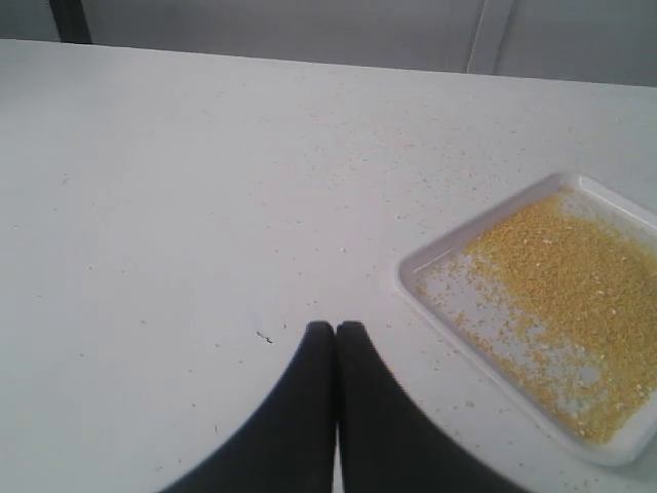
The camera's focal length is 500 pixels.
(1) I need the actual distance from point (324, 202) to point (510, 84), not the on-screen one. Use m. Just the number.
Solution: 0.360
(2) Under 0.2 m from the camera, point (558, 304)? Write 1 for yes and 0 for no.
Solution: 0
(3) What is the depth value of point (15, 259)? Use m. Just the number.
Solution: 0.387
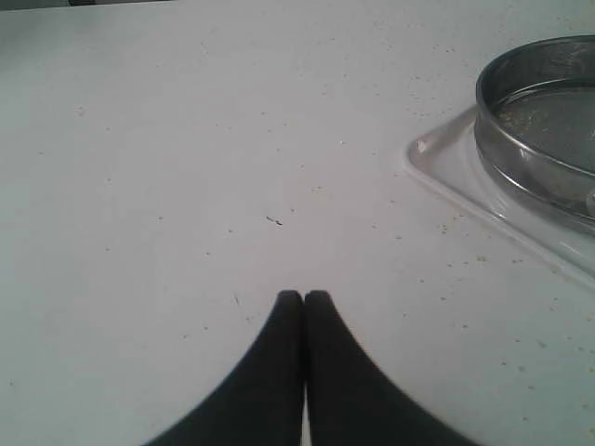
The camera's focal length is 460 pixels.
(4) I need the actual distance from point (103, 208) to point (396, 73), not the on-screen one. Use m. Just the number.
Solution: 0.309
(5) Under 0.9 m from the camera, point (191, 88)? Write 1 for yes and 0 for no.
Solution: 1
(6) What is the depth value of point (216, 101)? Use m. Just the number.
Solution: 0.456
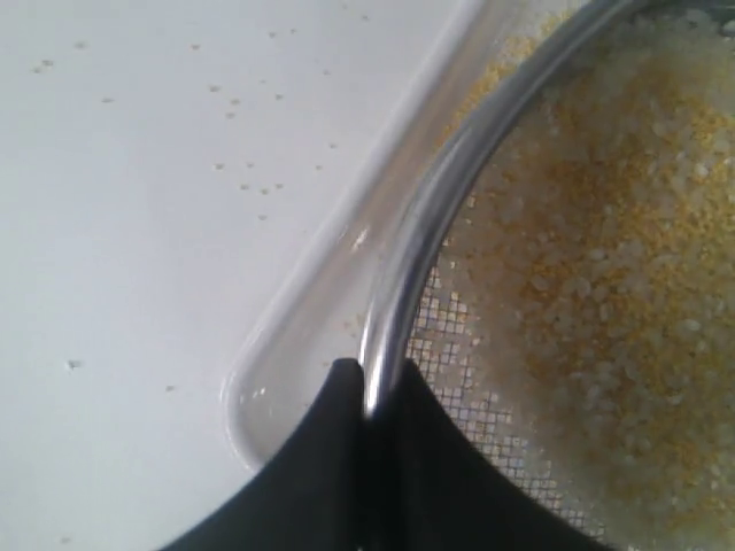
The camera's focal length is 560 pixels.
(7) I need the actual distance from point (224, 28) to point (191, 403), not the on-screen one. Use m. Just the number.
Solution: 0.123
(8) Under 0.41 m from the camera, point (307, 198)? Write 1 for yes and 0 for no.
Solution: 1
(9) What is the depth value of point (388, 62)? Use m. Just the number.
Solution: 0.192
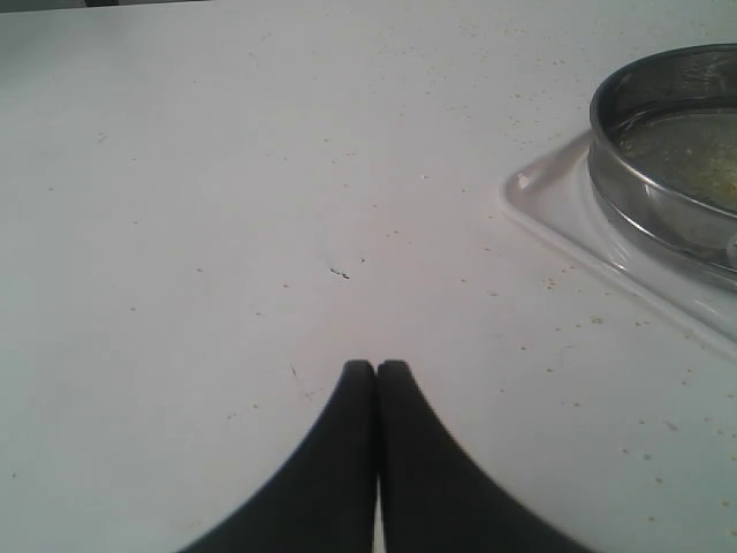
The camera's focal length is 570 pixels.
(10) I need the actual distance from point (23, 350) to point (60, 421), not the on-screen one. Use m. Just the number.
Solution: 0.056
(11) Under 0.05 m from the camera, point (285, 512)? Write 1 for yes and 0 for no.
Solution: 0
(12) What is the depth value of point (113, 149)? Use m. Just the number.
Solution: 0.445
